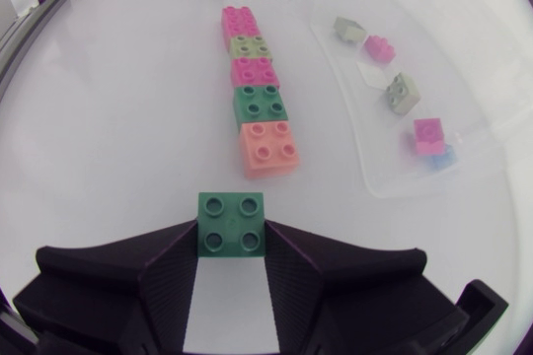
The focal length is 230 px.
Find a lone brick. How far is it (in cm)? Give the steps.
Location: (231, 224)
Edges: (231, 192), (231, 257)
Size in pixels = 257 − 192 = 65 px
True size ≈ 3.0 cm
Distance from the camera = focal length × true size / size in pixels = 230 × 3.0 / 65 = 10.6 cm
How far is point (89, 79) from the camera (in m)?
0.172
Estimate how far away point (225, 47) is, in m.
0.201
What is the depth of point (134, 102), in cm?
16.4
